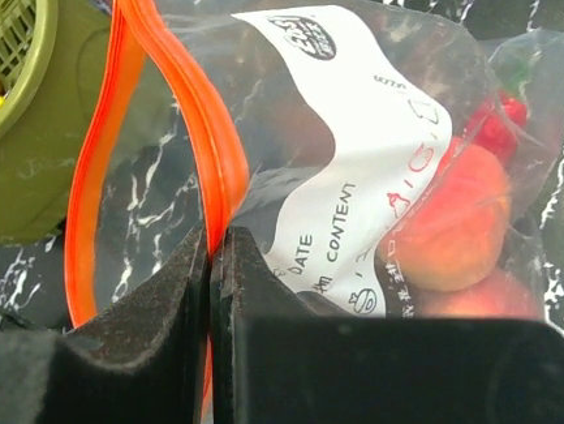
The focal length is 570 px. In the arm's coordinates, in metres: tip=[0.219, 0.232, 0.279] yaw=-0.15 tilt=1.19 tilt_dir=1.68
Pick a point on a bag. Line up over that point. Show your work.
Bag: pixel (353, 128)
Spot straight below the gripper: (442, 279)
Offset right in the picture ≈ 0.027 m, after correcting for the viewing angle (in raw pixels, the point is left of the landing spot)
Offset up in the picture ≈ 0.035 m
Picture right, in the arm's axes = (cos(yaw), sin(yaw)) = (cos(-0.15), sin(-0.15)) = (0.989, -0.149)
Picture up, in the arm's axes = (-sin(yaw), cos(yaw)) = (0.149, 0.989)
Move = offset right · picture right + offset up · picture up = 0.027 · (0.989, -0.149) + 0.035 · (0.149, 0.989) = (0.032, 0.031) m
New position = tip + move = (0.219, 0.232) + (0.032, 0.031) = (0.251, 0.263) m
Length of the move = √(0.032² + 0.031²) = 0.045 m
Already lined up (within 0.02 m)? 0.045 ≥ 0.02, so no
